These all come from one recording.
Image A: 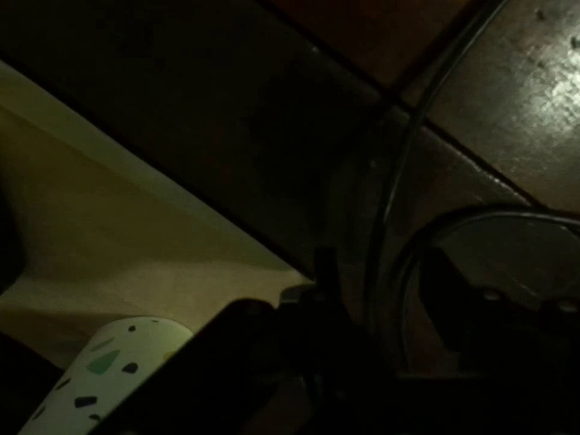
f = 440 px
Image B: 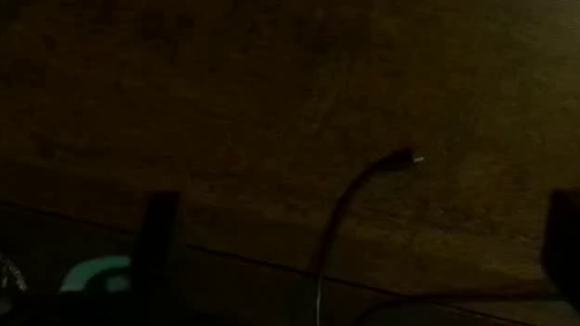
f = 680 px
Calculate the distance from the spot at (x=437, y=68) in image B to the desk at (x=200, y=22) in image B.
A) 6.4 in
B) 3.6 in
A
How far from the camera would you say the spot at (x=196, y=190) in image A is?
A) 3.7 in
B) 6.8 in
B
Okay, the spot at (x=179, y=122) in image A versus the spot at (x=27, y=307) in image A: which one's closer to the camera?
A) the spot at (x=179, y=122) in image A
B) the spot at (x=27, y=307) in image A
A
